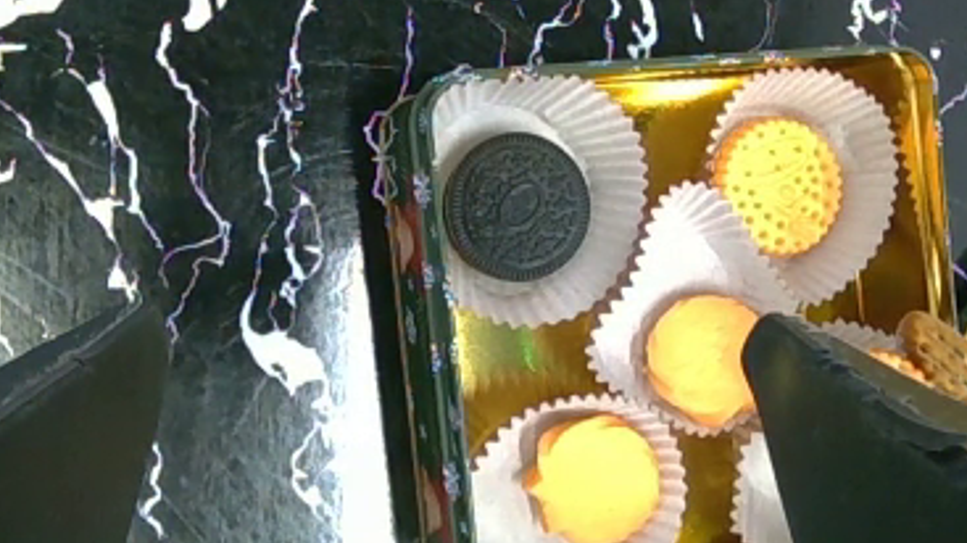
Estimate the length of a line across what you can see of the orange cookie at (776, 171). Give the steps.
True span ≈ 4.7 cm
Edge pixels: (743, 127), (823, 235)
Apparent span = √((823 − 743)² + (235 − 127)²) = 134 px
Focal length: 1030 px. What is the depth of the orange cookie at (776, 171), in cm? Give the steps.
Distance = focal length × true span ÷ apparent span = 1030 × 4.7 ÷ 134 = 36.1 cm
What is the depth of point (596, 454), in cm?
31.8
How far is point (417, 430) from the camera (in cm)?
31.1
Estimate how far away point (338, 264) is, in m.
0.321
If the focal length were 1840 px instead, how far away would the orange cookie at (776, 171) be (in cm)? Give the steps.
Distance = focal length × true span ÷ apparent span = 1840 × 4.7 ÷ 134 = 64.5 cm
